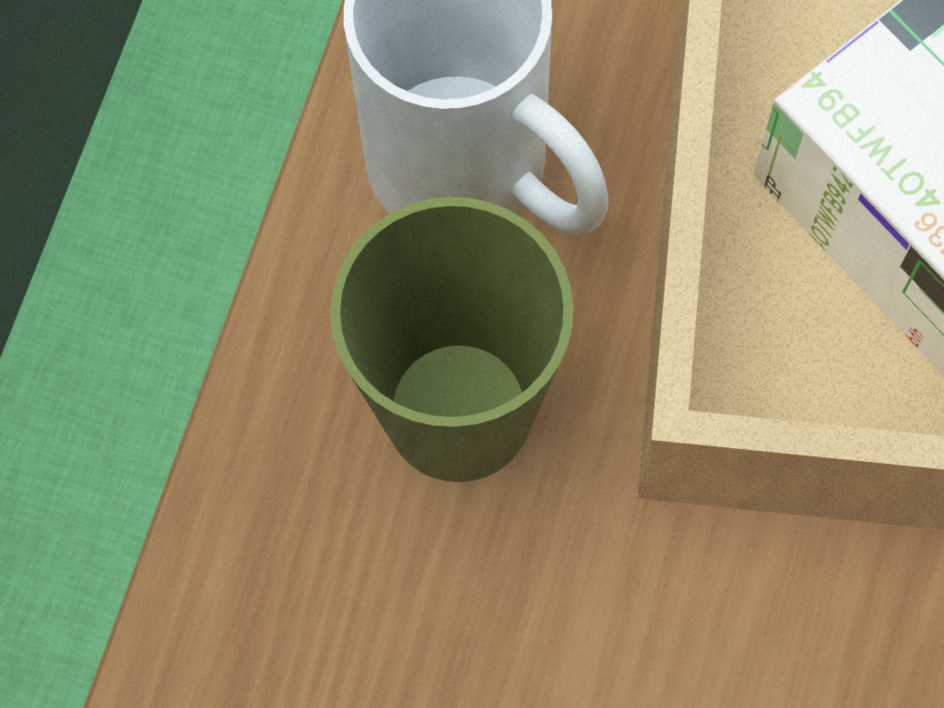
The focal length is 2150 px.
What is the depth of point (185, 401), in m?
1.503
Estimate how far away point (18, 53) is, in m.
1.377
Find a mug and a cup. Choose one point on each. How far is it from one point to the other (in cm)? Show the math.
Mug: at (469, 129), depth ≈ 68.6 cm
Cup: at (453, 331), depth ≈ 74.8 cm
Gap across the image ≈ 6.4 cm
Depth gap = 74.8 − 68.6 = 6.2 cm
Total distance = √(gap across the image² + depth gap²) = √(6.4² + 6.2²) = 8.9 cm
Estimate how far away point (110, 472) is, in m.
1.488
